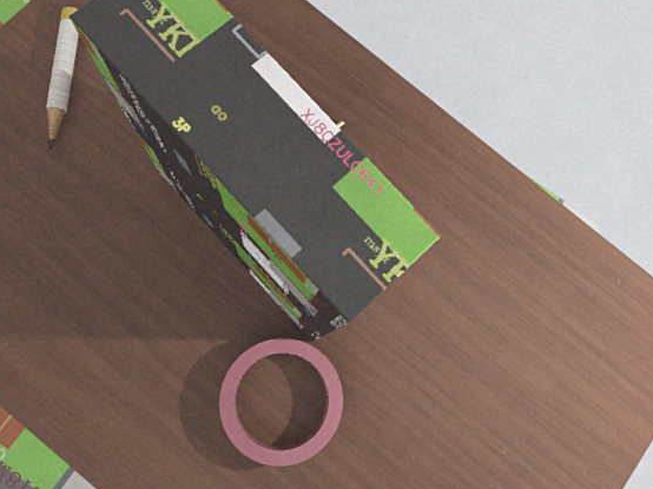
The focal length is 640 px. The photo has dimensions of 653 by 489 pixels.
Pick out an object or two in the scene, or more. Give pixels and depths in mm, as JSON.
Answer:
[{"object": "marker", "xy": [61, 73], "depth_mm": 568}, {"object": "box", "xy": [250, 147], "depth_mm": 306}]

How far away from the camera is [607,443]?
0.568 meters

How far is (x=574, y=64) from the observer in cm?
164.6

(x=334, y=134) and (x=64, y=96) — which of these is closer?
(x=334, y=134)

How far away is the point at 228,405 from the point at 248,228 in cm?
22.8

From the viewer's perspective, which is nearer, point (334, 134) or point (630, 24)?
point (334, 134)

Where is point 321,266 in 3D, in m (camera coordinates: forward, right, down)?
(0.299, -0.002, 0.010)

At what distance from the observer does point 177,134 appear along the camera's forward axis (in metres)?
0.305

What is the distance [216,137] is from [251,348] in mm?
264

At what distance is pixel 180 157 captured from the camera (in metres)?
0.358

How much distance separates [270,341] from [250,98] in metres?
0.270

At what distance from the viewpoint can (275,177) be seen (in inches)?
12.00

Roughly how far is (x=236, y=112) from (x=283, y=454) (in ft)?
1.024

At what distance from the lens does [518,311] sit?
58.2 centimetres

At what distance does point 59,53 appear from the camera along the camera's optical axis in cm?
57.1

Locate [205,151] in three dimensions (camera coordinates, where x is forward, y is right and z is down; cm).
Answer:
(30.4, -5.7, -4.4)

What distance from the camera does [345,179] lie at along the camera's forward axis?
308mm
